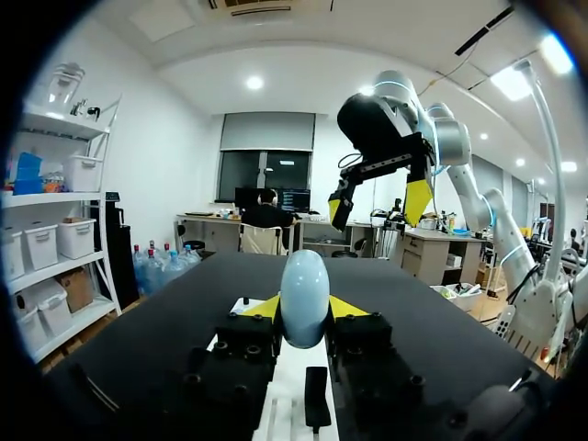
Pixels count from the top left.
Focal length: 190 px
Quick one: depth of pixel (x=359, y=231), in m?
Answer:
2.67
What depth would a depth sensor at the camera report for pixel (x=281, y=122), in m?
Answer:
2.91
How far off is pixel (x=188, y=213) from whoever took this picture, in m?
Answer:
2.47
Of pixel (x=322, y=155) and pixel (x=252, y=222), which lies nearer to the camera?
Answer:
pixel (x=252, y=222)
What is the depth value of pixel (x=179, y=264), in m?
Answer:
1.41
